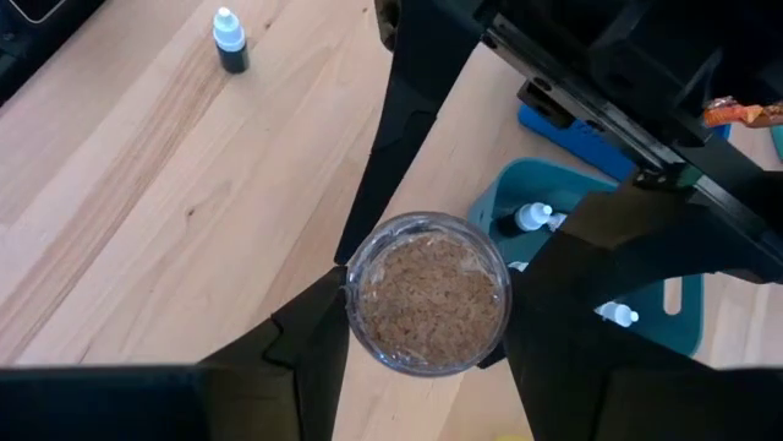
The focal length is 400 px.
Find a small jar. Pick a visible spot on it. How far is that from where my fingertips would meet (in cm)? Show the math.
Where the fingertips would meet: at (428, 286), depth ≈ 10.9 cm
Small jar: at (428, 287), depth ≈ 8.6 cm
Ahead = object depth − fingertip depth = 8.6 − 10.9 = -2.3 cm
Right of the fingertips ≈ -0.2 cm
Down from the fingertips ≈ -0.4 cm
Straight-line distance = √(ahead² + right² + down²) = √((-2.3)² + (-0.2)² + (-0.4)²) = 2.3 cm
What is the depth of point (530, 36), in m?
0.106
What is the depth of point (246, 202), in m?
0.256
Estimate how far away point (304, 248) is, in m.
0.259
